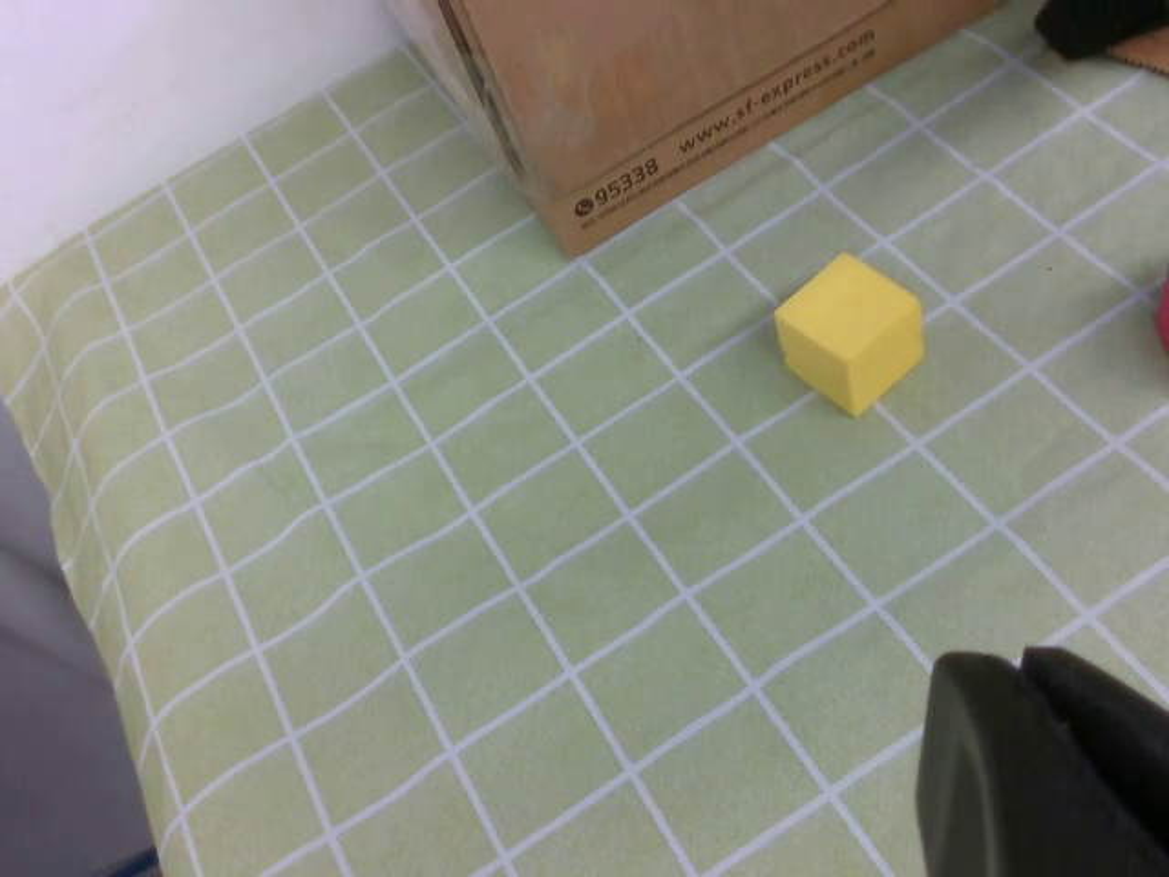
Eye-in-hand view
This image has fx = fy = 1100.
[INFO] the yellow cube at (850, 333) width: 5.0 centimetres
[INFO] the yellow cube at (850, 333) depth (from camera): 38.1 centimetres
